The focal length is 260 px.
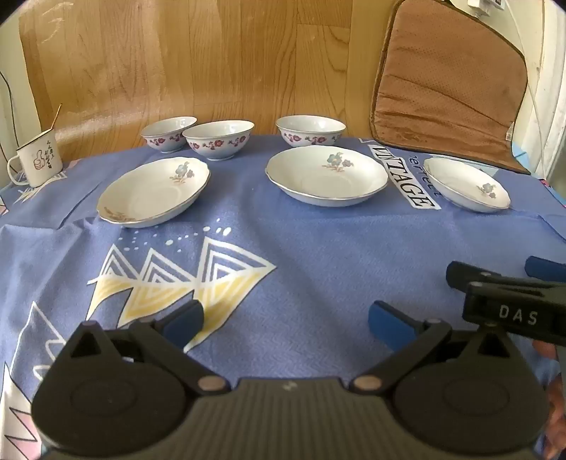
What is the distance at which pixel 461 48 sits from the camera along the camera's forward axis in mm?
299

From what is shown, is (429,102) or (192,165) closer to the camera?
(192,165)

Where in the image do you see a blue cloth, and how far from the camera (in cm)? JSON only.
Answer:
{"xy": [318, 255], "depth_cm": 18.3}

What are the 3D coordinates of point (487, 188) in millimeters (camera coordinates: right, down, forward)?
(250, -69, 259)

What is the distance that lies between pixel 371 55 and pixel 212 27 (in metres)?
0.268

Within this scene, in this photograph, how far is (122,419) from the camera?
39mm

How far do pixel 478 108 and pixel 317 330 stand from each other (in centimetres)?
53.7

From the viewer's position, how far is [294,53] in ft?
1.147

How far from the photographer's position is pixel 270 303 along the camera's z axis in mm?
154

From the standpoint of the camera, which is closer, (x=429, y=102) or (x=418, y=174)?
(x=418, y=174)

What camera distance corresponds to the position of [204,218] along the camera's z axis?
8.42 inches

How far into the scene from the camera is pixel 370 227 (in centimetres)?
20.7

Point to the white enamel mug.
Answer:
(35, 161)

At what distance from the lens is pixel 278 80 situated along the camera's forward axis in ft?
1.249

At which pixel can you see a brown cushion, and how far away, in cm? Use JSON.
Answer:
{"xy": [449, 85], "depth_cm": 35.4}

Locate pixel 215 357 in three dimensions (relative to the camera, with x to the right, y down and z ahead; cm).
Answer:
(-3.9, 6.0, 12.7)

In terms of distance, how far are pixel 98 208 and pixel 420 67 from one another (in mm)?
505

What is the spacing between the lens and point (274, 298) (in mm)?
156

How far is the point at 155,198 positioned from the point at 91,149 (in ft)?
1.037

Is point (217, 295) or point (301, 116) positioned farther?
point (301, 116)
